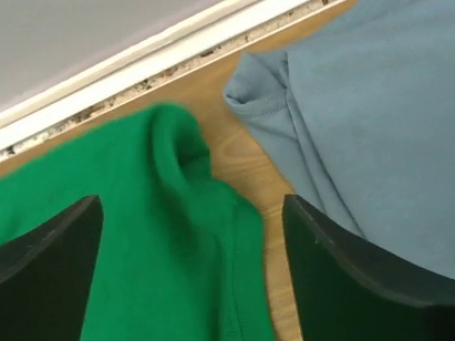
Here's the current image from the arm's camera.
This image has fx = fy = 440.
Sideways distance, fingertips to the green cloth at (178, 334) in inches? Answer: Roughly 0.5in left.
How far must I push the gripper forward so the fingertips line up with the dusty blue-grey t-shirt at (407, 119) in inches? Answer: That'd be 3.0in.
Is the dusty blue-grey t-shirt leftwards compared to the claw? Answer: nope
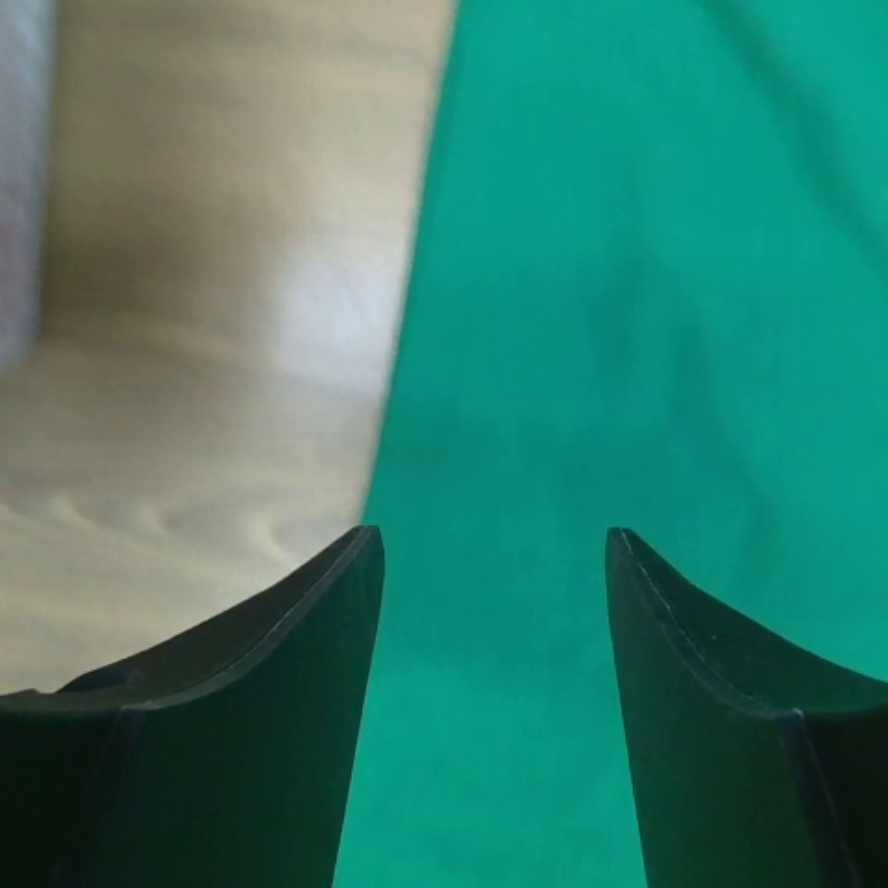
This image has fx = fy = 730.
Sideways distance, fingertips to the green cloth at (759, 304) in inches? Answer: Roughly 3.1in right.
How far must I push the gripper forward so the fingertips line up with the green cloth in inches? Answer: That'd be 3.8in.
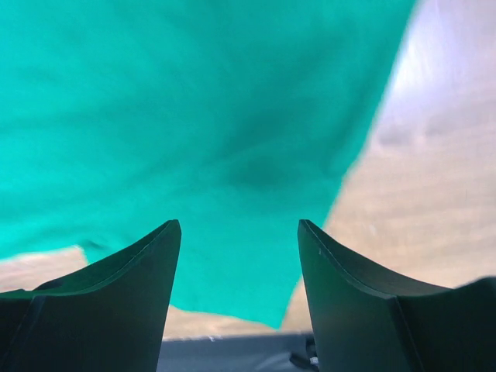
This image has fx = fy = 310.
Sideways distance, fingertips to the green cloth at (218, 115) in inches? Answer: Roughly 0.4in left.
How far must I push the gripper forward so the fingertips line up with the green cloth in inches? Answer: That'd be 2.3in.
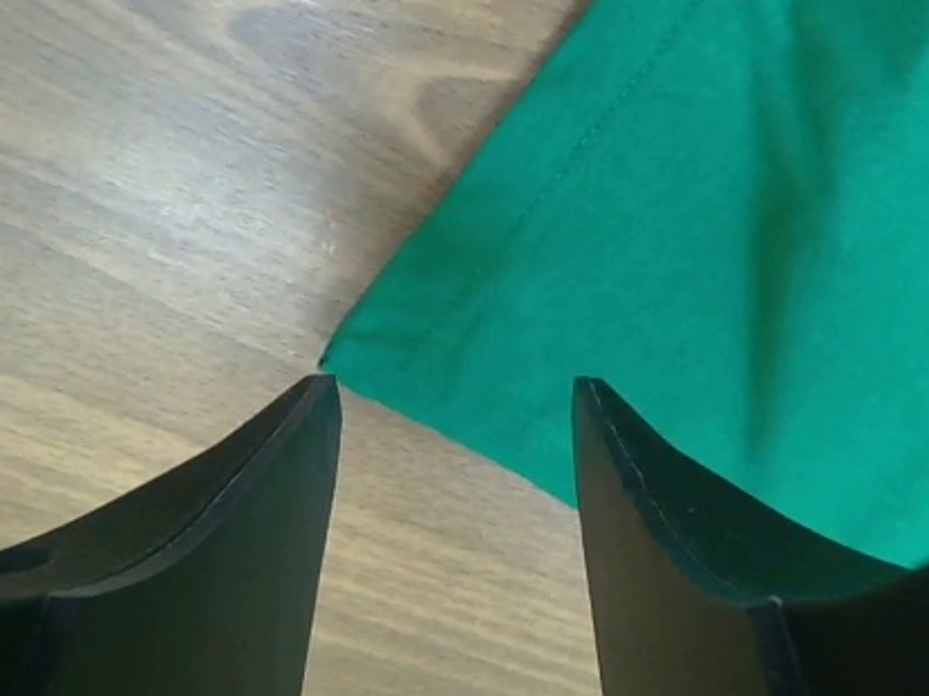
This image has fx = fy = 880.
Sideways distance, fingertips to the green cloth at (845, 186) in inches? Answer: Roughly 3.0in right.
How far must I push the gripper forward so the fingertips line up with the green cloth in inches? Answer: That'd be 1.8in.
